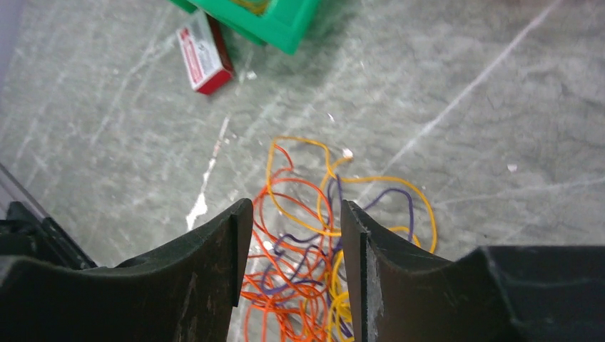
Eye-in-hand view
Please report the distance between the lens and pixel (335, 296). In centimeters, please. 21.0
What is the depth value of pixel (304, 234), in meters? 0.228
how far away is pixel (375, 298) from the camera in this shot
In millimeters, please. 72
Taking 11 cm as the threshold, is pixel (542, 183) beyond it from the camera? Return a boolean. true
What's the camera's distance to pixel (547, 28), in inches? 6.6
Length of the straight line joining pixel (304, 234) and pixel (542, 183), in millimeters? 149
